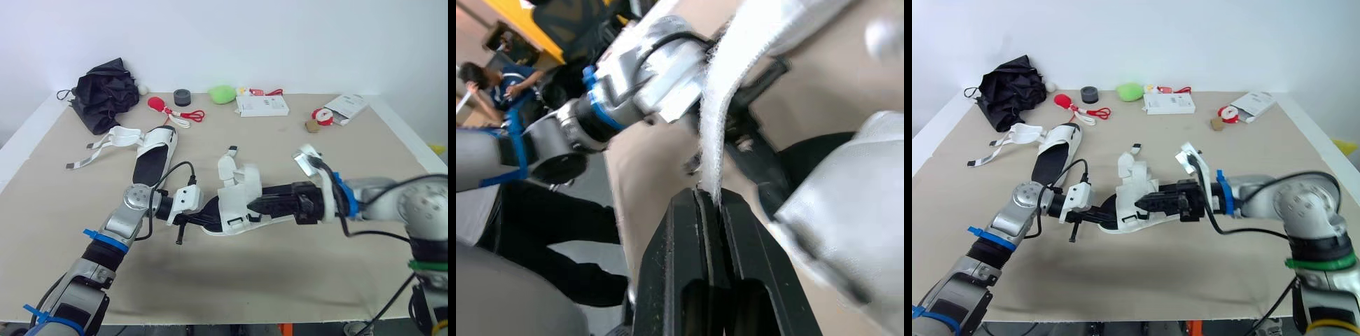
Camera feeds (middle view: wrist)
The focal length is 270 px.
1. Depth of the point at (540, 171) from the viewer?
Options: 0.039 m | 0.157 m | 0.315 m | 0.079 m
0.315 m
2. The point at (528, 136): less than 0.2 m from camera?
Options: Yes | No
No
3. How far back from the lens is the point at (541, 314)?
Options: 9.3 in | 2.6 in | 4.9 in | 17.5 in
9.3 in
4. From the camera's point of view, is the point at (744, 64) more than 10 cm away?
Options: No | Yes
No
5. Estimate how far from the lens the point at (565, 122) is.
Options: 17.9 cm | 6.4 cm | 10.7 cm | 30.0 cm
30.0 cm
